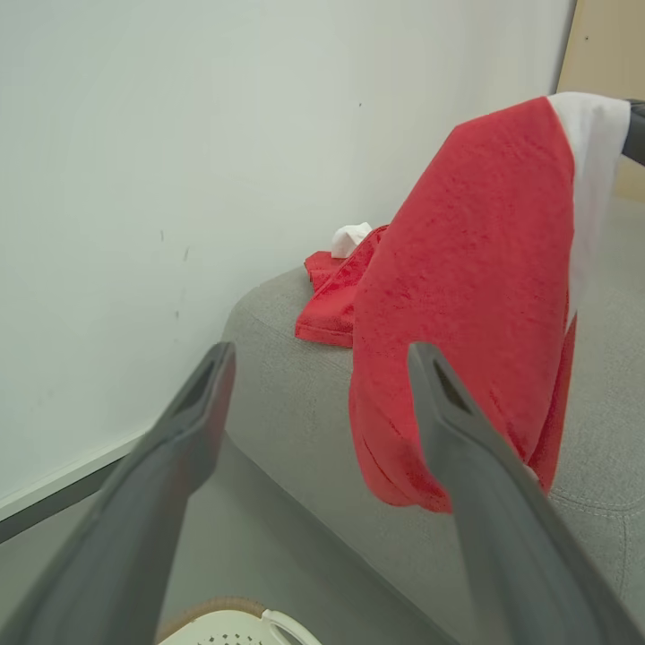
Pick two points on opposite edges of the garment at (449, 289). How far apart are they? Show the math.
Real span ≈ 10.8 cm
Endpoints: (365, 272), (574, 316)
Span in the image = √((574 - 365)² + (316 - 272)²) = 214 px
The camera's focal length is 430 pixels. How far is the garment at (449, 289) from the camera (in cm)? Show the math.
Distance from the camera = focal length · real span / span in the image = 430 · 10.8 / 214 = 21.7 cm
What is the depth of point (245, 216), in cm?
71.6
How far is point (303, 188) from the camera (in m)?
0.78
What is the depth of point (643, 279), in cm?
61.7
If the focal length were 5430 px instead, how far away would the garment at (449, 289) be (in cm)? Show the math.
Distance from the camera = focal length · real span / span in the image = 5430 · 10.8 / 214 = 274.0 cm
